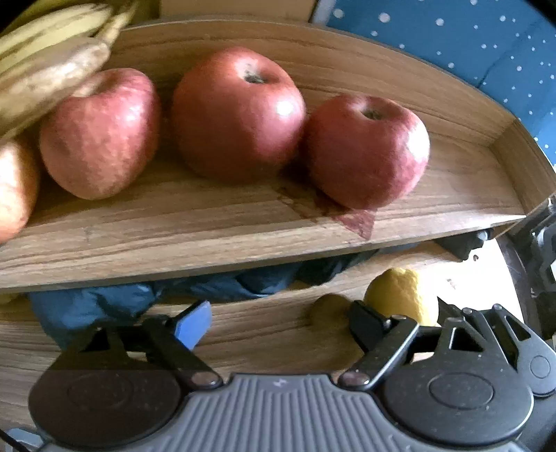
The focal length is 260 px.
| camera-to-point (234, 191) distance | 12.6 cm |
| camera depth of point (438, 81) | 15.0 cm |
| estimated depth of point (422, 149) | 10.3 cm |
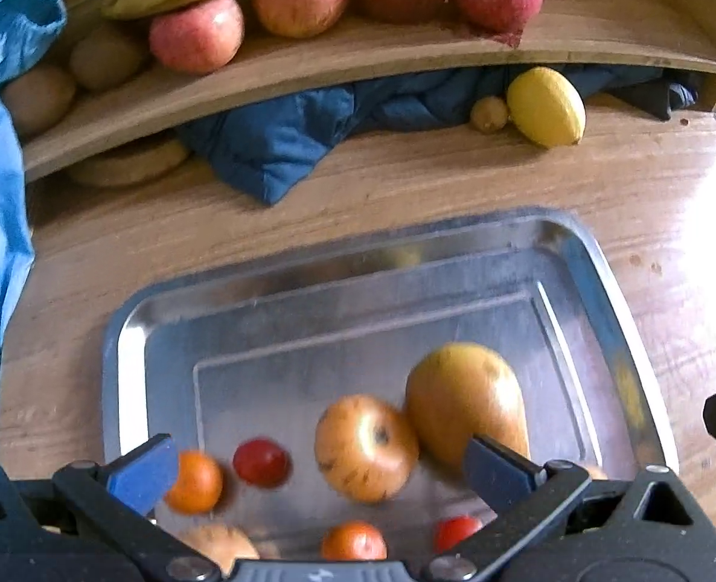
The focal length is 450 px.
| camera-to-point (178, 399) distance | 22.5 cm |
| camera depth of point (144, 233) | 28.3 cm |
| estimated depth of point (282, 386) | 22.8 cm |
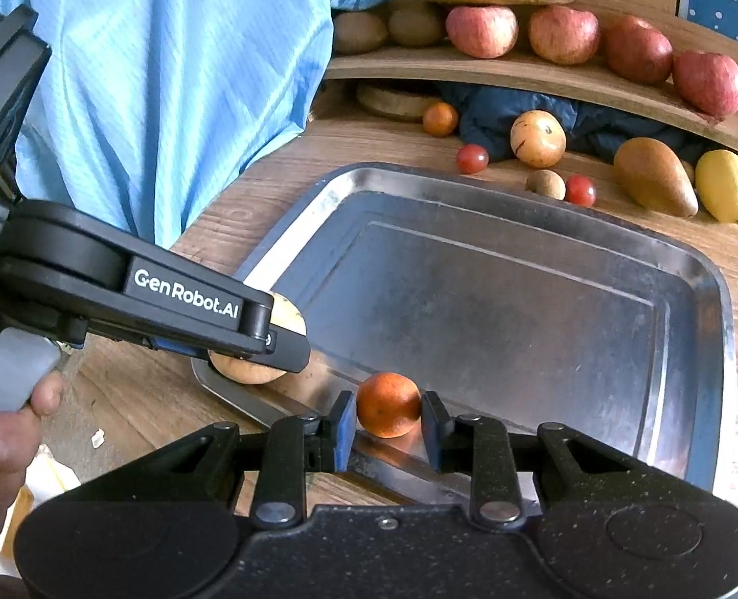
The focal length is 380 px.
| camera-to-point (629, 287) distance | 19.2 cm |
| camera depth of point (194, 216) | 30.7 cm |
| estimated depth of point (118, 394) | 21.3 cm |
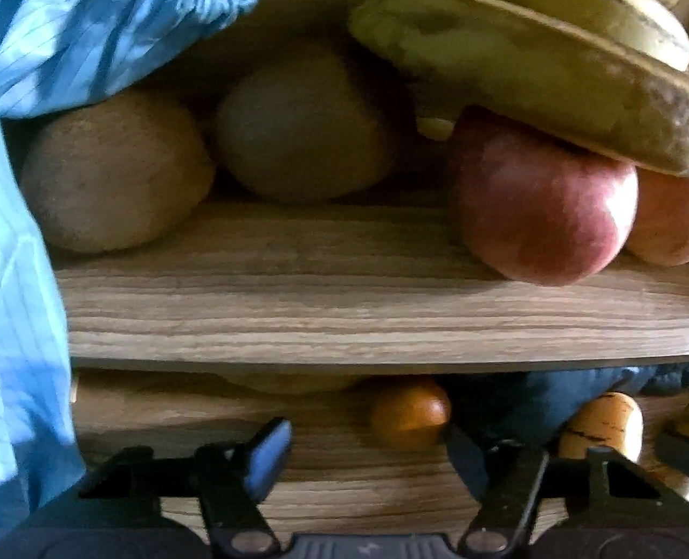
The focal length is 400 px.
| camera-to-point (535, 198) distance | 8.6 cm |
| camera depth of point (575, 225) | 8.6 cm |
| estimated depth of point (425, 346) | 11.2 cm |
